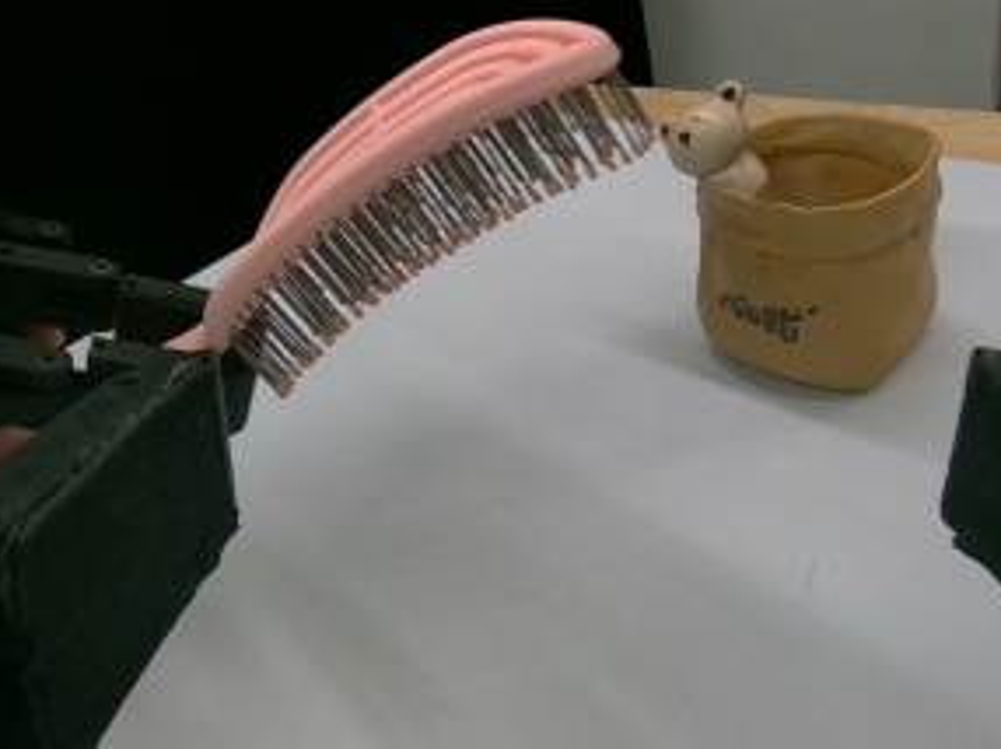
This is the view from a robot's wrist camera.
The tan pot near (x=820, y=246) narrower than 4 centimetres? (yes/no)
no
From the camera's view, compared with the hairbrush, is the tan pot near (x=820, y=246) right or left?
right
